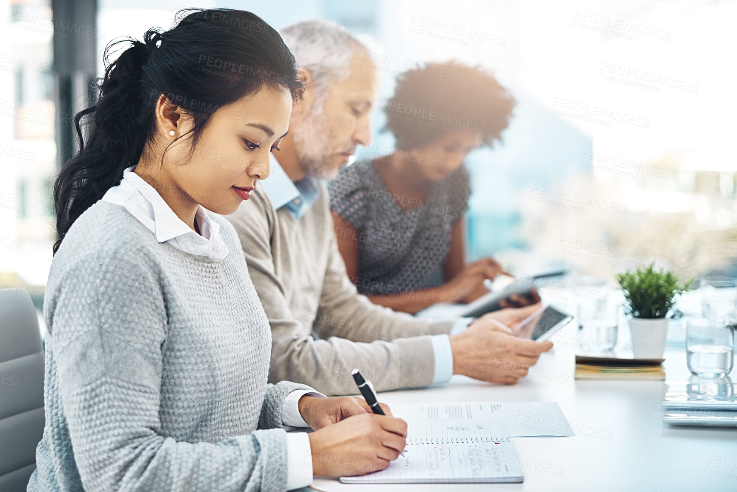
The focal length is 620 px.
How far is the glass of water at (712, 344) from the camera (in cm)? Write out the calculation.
Opposite edges: (708, 319), (708, 377)
Physical span ≈ 11.7 cm
Apparent span = 377 − 319 = 58 px
Depth = focal length × physical span / apparent span = 620 × 11.7 / 58 = 125.1 cm
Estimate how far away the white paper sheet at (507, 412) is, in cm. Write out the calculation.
Opposite edges: (397, 416), (566, 417)
Physical span ≈ 29.3 cm
Apparent span = √((566 − 397)² + (417 − 416)²) = 169 px
Depth = focal length × physical span / apparent span = 620 × 29.3 / 169 = 107.5 cm
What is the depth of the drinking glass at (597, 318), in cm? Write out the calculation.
Opposite edges: (597, 283), (595, 353)
Physical span ≈ 16.5 cm
Apparent span = √((597 − 595)² + (353 − 283)²) = 70 px
Depth = focal length × physical span / apparent span = 620 × 16.5 / 70 = 146.1 cm
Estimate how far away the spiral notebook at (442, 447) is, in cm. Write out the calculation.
Opposite edges: (339, 479), (523, 477)
Physical span ≈ 26.1 cm
Apparent span = √((523 − 339)² + (479 − 477)²) = 184 px
Depth = focal length × physical span / apparent span = 620 × 26.1 / 184 = 87.9 cm
